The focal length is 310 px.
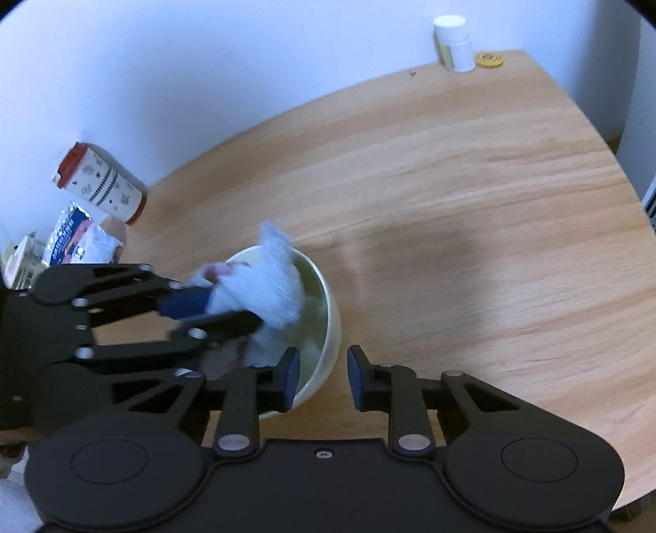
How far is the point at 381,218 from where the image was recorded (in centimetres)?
25.2

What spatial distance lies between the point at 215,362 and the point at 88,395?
0.261 ft

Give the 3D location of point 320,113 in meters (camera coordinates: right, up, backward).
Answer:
(-0.008, 0.219, -0.342)

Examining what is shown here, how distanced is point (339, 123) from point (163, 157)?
0.31 meters

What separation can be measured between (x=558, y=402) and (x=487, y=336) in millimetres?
70

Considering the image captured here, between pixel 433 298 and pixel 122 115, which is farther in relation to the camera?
pixel 122 115

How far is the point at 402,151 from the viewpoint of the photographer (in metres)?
0.27

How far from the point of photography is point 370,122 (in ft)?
0.98

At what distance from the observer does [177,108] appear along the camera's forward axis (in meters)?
0.35

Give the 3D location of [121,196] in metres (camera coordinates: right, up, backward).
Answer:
(-0.354, 0.157, -0.425)

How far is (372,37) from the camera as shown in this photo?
272 mm

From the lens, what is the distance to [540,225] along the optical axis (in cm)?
18.9

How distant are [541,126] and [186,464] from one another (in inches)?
13.39

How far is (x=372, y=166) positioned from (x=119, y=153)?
0.43 m

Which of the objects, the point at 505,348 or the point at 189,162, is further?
the point at 189,162

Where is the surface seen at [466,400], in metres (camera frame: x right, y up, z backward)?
(0.038, -0.031, -0.074)

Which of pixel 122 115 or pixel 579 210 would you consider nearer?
pixel 579 210

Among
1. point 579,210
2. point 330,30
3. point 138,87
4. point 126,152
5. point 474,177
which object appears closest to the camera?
point 579,210

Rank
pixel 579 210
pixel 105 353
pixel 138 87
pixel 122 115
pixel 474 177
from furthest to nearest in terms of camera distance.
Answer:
pixel 122 115 → pixel 138 87 → pixel 474 177 → pixel 579 210 → pixel 105 353

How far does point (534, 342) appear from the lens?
0.551ft

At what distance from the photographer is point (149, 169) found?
17.73 inches

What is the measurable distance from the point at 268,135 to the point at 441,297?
12.19 inches

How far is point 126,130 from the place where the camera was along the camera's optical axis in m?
0.36
